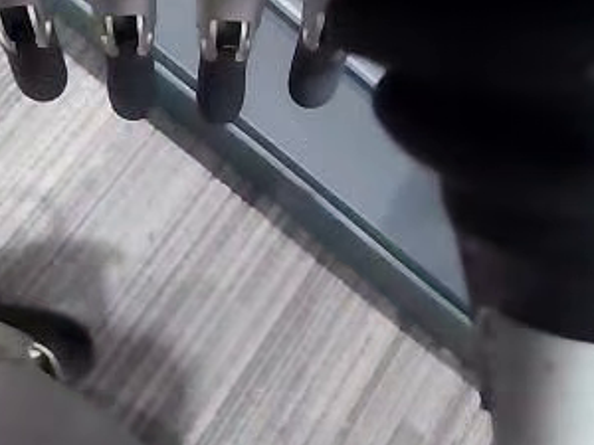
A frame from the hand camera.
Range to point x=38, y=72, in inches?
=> It's about 6.2 in away.
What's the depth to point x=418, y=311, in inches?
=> The depth is 22.2 in.
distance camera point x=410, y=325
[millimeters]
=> That's 607 mm.
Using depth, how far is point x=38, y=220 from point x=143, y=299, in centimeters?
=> My estimate is 11.2 cm.
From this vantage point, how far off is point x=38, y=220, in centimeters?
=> 47.6 cm or so.
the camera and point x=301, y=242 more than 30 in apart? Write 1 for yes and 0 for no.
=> 0
